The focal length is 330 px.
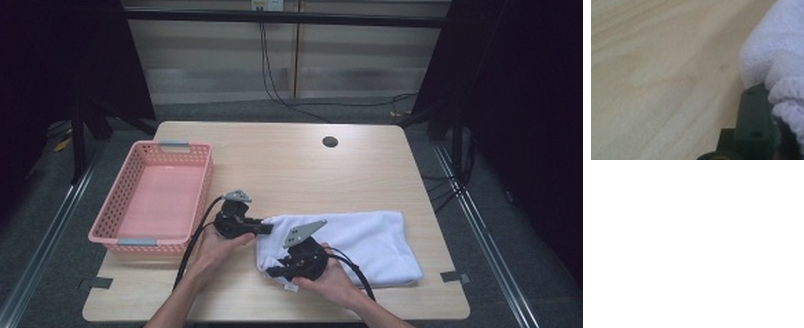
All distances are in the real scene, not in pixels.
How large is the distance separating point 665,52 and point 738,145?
0.072 meters

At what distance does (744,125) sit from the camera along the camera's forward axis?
0.261ft

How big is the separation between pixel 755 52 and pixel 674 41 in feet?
0.138

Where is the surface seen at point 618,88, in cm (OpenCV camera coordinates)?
(-2.7, 0.3, 12.6)

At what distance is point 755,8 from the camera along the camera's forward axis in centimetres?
16.0

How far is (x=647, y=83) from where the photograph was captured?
0.130 m

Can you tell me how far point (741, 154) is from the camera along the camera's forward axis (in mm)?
74

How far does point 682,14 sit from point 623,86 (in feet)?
0.143

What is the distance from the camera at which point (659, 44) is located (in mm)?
139

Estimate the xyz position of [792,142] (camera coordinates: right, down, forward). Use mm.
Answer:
(25, 17, 84)

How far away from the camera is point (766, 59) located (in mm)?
107

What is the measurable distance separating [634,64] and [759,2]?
71mm

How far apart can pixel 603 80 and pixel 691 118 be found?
0.112ft

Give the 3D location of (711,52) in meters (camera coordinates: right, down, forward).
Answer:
(0.006, -0.012, 0.142)

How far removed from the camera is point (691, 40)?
14.4 cm

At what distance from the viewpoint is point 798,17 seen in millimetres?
128

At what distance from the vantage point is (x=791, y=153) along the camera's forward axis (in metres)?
0.085

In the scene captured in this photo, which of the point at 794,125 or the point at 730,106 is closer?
the point at 794,125

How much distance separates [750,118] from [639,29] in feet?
0.247

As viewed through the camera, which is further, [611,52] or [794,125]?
[611,52]
